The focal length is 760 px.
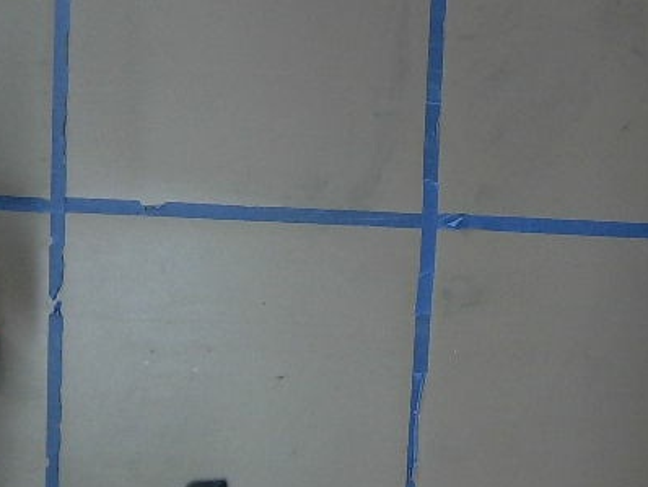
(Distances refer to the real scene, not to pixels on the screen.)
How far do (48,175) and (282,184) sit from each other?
15.4cm

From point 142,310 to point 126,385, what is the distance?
5.2 cm

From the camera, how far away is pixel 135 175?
0.508m

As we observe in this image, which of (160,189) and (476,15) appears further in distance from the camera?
(160,189)

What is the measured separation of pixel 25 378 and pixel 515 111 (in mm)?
369

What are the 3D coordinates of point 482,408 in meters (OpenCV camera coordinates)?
(0.105, 0.109, 0.496)

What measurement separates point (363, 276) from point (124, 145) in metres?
0.178

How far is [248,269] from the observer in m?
0.506

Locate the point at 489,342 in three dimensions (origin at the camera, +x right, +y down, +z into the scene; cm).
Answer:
(10.9, 6.6, 49.2)

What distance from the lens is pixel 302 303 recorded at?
50.4 cm

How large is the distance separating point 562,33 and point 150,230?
11.70 inches

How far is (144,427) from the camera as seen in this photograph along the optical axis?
0.522 metres

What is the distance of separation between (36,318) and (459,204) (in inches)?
11.42

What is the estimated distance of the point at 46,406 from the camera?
527mm

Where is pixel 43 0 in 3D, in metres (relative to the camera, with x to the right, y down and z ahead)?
(-0.181, -0.158, 0.505)

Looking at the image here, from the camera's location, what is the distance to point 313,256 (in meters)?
0.500

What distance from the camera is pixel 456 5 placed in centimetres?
47.6

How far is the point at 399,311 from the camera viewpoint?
0.497 metres

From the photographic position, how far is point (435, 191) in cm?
48.8
